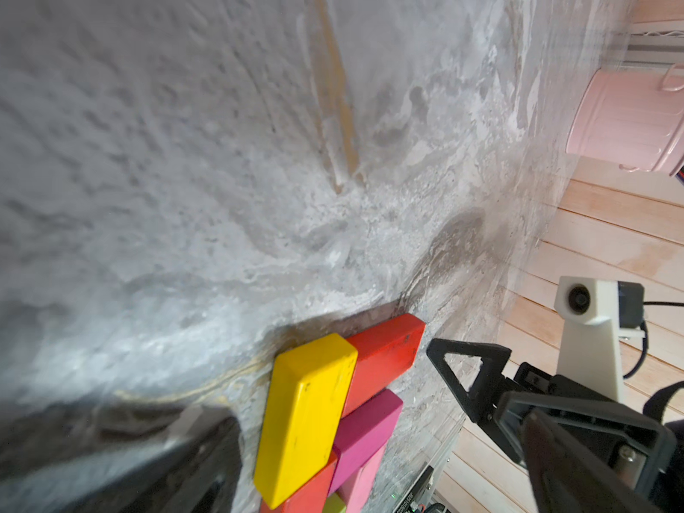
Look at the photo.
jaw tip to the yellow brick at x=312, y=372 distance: 29 mm
